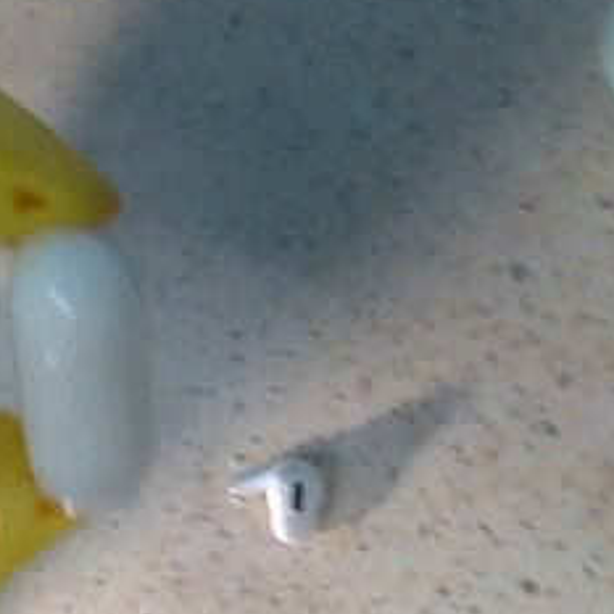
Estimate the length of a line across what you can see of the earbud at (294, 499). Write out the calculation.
Physical span ≈ 2.1 cm
Endpoints: (264, 469), (320, 525)
Apparent span = sqrt((320 - 264)^2 + (525 - 469)^2) = 79 px
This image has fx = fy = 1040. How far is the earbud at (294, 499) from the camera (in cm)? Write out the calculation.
Distance from the camera = focal length * physical span / apparent span = 1040 * 2.1 / 79 = 27.6 cm
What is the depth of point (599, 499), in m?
0.23
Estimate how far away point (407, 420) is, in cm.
26.8
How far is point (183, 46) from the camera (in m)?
0.35
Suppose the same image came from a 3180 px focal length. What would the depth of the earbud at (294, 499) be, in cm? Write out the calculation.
Distance from the camera = focal length * physical span / apparent span = 3180 * 2.1 / 79 = 84.5 cm
